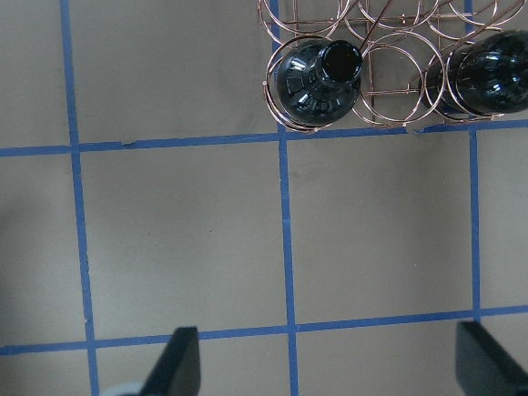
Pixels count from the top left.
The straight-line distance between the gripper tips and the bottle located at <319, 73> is 6.4 in.
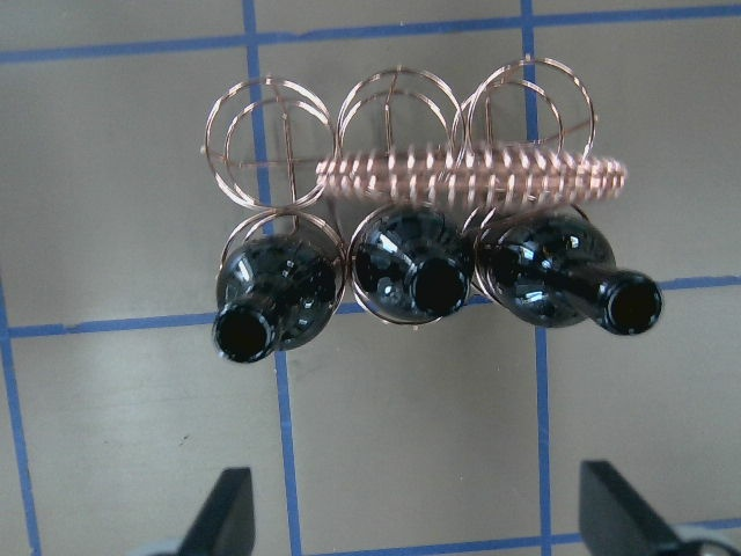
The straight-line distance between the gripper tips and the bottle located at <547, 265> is 7.2 in.
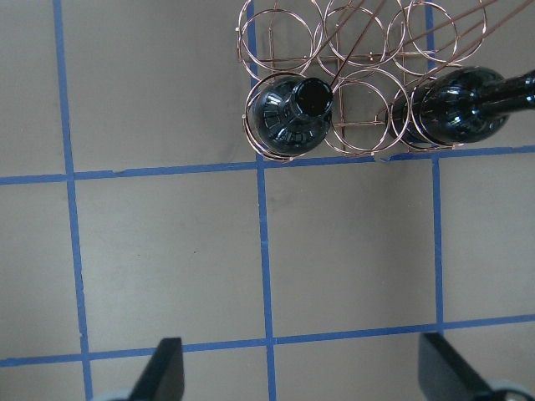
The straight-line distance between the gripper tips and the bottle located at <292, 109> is 6.2 in.
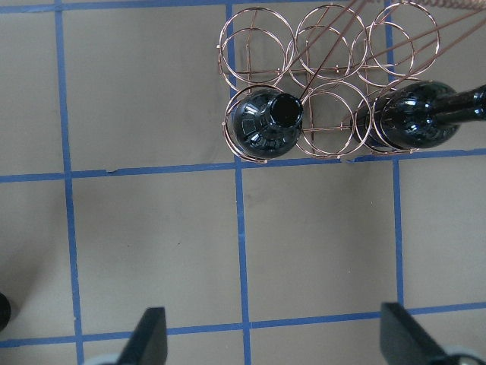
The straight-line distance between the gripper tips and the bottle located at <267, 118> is 6.2 in.
